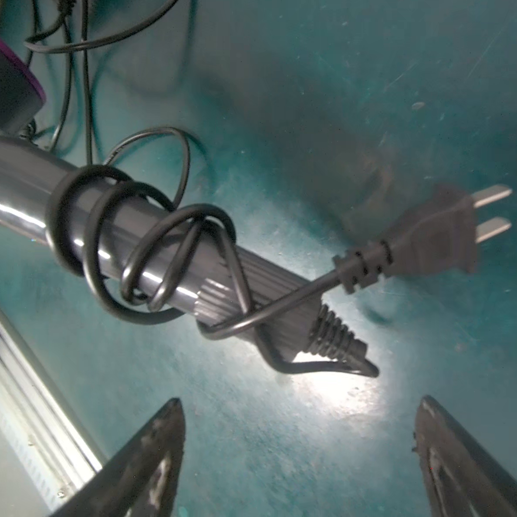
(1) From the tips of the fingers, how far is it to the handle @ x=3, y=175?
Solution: 135 mm
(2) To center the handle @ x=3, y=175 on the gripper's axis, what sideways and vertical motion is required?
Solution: left: 111 mm, up: 62 mm
